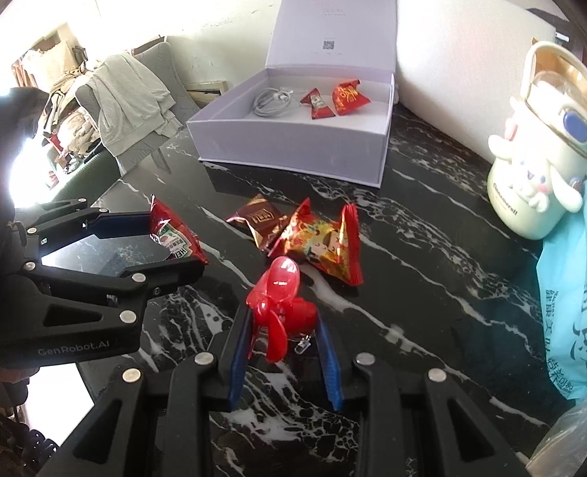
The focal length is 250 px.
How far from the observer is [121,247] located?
22.0 cm

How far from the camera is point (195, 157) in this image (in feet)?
0.980

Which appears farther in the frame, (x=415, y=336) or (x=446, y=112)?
(x=446, y=112)

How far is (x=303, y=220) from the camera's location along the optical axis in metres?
0.168

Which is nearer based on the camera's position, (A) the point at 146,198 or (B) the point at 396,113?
(A) the point at 146,198

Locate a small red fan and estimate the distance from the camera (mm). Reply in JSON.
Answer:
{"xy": [279, 298], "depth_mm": 102}

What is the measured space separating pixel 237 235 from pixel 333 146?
0.117 metres

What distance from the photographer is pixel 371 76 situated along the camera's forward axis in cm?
31.0

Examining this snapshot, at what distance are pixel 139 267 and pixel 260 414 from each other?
0.113m

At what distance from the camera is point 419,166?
24.1cm

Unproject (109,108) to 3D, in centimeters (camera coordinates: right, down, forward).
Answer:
(-65.9, -48.5, 60.6)

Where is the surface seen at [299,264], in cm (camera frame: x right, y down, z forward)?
(0.5, 2.0, 18.5)

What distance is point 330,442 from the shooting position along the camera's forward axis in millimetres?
108

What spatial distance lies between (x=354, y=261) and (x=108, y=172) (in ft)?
3.430

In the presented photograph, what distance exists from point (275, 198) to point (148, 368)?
7.38 inches

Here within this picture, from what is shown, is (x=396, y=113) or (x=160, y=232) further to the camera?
(x=396, y=113)

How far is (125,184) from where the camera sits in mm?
296

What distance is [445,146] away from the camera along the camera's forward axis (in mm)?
262
